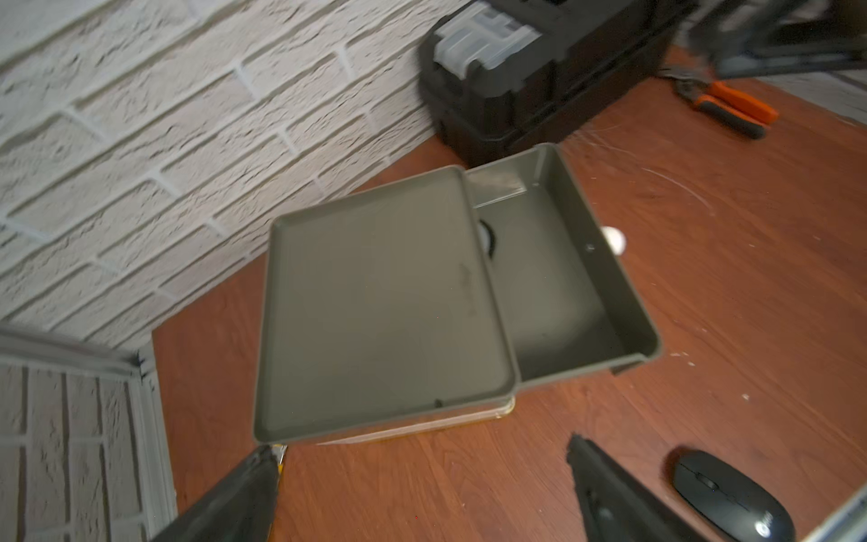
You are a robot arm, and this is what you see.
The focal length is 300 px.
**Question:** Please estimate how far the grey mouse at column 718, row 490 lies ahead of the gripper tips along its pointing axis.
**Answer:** Close to 119 millimeters.

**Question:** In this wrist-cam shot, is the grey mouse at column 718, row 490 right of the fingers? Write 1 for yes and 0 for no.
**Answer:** 1

